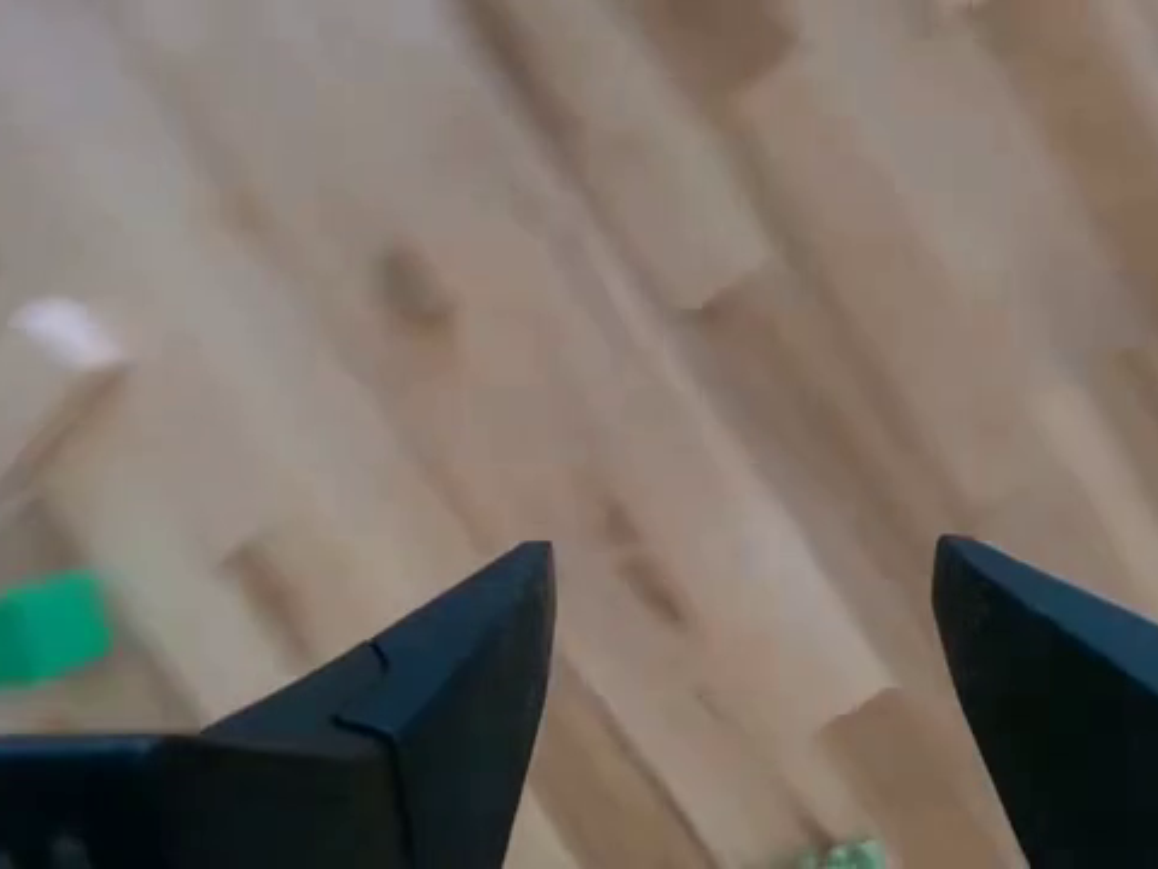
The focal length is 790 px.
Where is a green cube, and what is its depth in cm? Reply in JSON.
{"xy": [27, 636], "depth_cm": 25.8}
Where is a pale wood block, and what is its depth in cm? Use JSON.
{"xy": [49, 365], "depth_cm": 26.3}
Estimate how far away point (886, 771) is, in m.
0.27
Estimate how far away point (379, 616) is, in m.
0.28
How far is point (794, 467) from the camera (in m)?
0.26
